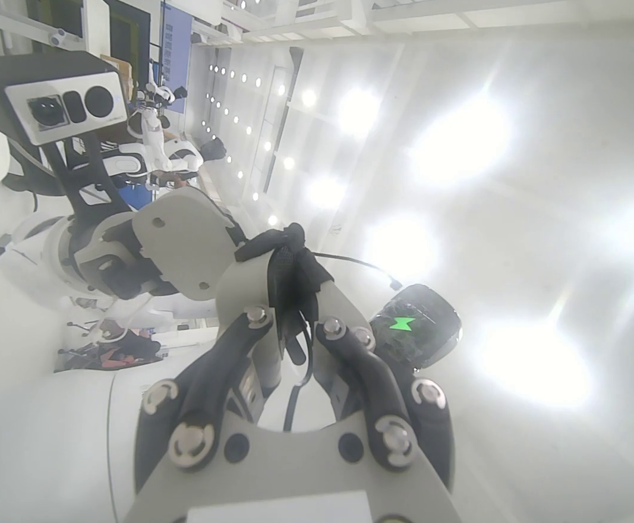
camera range to the surface at [514, 405] (feet): 11.4
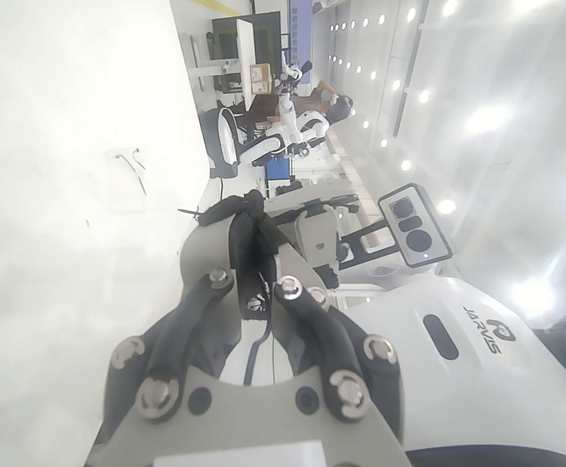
camera range to the surface at [486, 276] (feet): 13.8
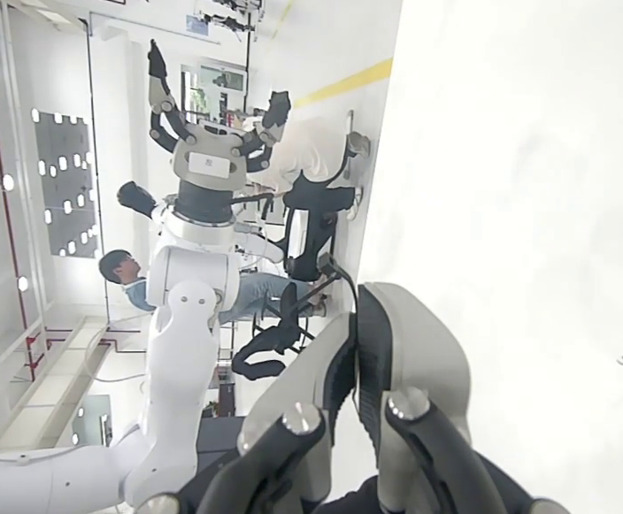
camera range to the surface at [397, 274] (feet): 1.7
